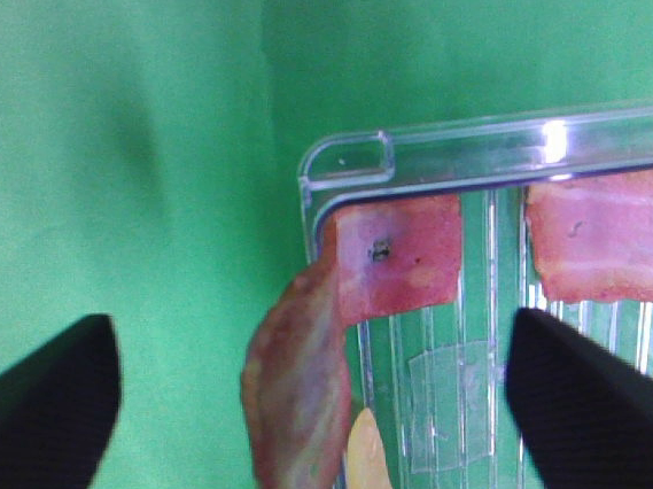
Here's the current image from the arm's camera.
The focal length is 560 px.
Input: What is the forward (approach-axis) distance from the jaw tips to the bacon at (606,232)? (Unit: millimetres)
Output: Around 63mm forward.
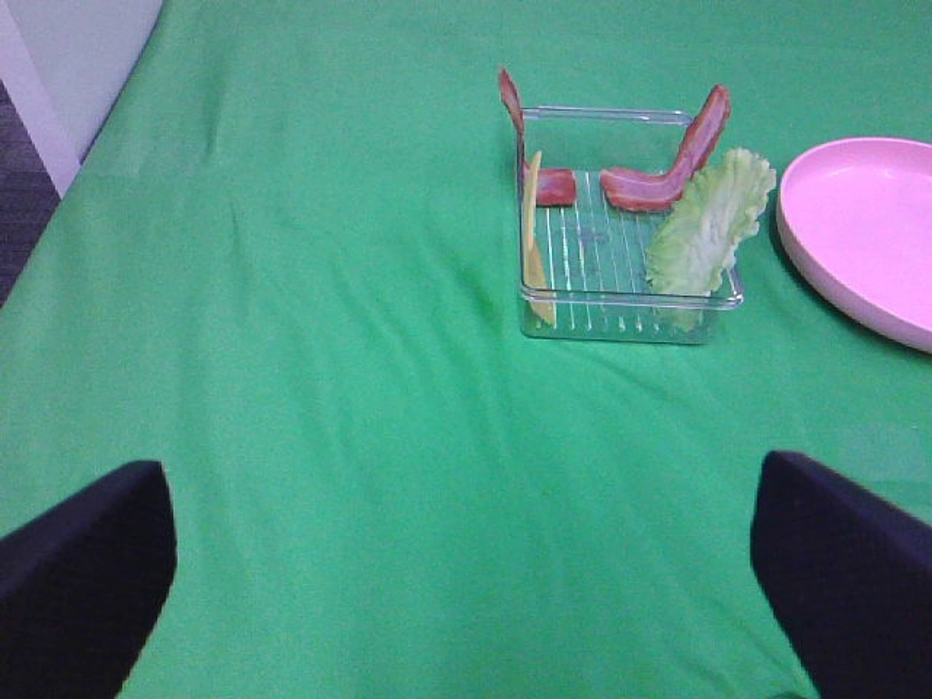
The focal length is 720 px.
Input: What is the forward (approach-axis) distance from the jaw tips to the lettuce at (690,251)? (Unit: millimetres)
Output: Around 354mm forward.
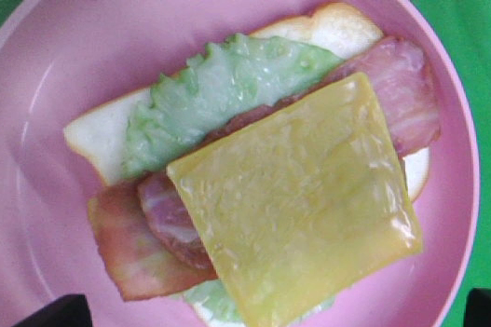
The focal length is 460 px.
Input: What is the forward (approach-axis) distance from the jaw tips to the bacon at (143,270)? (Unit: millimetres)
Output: Around 45mm forward.
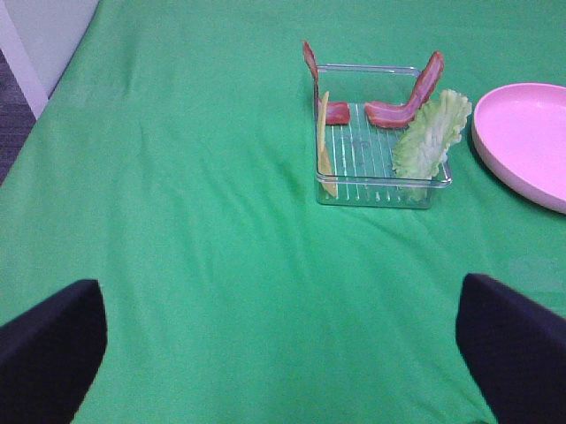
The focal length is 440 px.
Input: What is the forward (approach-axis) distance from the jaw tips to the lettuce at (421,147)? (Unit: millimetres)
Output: Around 354mm forward.
